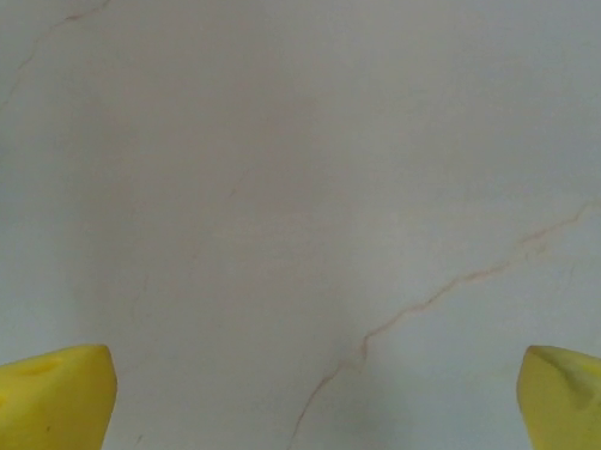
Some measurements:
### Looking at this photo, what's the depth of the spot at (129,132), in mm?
About 251 mm from the camera.

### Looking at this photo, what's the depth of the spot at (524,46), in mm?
About 200 mm from the camera.

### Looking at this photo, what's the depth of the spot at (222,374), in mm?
About 209 mm from the camera.

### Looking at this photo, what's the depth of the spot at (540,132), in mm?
About 191 mm from the camera.

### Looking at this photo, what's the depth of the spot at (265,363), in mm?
About 205 mm from the camera.

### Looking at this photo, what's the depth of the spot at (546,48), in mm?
About 197 mm from the camera.

